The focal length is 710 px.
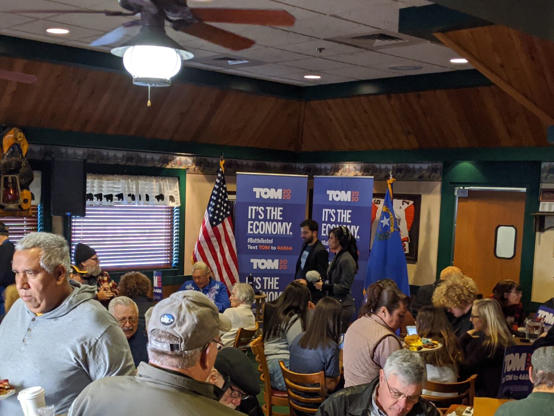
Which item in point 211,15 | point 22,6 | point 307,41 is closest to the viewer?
point 211,15

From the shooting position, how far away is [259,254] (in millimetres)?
9448

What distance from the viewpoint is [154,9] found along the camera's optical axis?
3.66 meters

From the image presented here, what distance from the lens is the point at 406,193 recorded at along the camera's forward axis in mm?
10735

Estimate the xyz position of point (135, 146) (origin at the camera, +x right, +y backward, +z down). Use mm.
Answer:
(-1944, -9831, -832)

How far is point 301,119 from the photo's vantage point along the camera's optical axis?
1100 cm

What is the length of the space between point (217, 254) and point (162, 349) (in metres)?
7.53

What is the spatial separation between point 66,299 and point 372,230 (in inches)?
316

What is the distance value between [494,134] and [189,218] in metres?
4.51

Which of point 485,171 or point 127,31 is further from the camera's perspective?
point 485,171

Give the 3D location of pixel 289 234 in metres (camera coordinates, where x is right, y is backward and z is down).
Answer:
(0.16, -9.52, 0.36)

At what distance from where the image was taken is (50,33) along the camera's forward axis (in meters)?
6.96

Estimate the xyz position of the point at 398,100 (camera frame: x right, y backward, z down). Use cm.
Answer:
(156, -939, -137)

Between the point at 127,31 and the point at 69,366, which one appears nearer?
the point at 69,366

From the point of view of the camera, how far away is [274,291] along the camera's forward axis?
944 centimetres

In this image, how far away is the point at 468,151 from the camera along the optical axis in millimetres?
9735

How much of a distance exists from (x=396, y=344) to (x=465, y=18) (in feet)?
6.77

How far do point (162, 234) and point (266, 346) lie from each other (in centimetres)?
487

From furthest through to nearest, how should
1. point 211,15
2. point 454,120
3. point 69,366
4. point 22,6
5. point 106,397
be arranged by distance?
1. point 454,120
2. point 22,6
3. point 211,15
4. point 69,366
5. point 106,397

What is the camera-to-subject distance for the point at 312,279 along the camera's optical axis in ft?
27.5

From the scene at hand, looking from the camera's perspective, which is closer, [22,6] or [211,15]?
[211,15]

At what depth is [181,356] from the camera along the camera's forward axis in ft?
6.04

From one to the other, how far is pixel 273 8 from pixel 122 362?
13.0 ft
